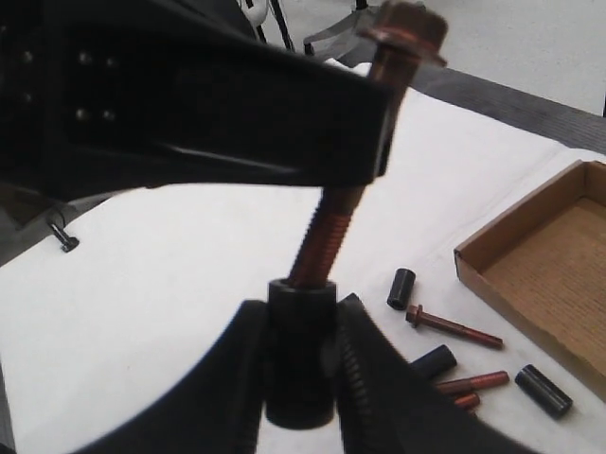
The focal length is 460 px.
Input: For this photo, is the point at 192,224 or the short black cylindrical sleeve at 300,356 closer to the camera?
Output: short black cylindrical sleeve at 300,356
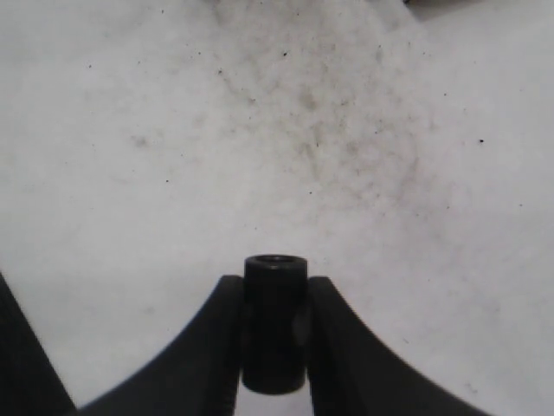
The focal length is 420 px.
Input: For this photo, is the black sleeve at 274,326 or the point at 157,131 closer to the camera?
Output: black sleeve at 274,326
